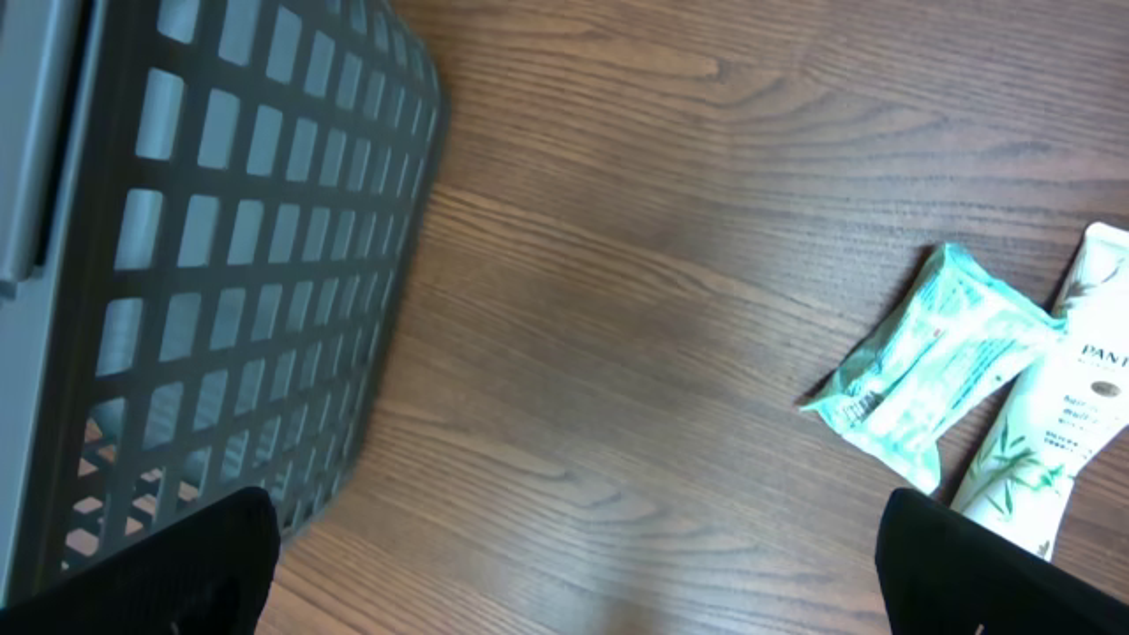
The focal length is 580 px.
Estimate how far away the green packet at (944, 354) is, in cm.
31.0
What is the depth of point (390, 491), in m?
0.441
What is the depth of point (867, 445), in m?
0.330
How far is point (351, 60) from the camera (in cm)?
25.6
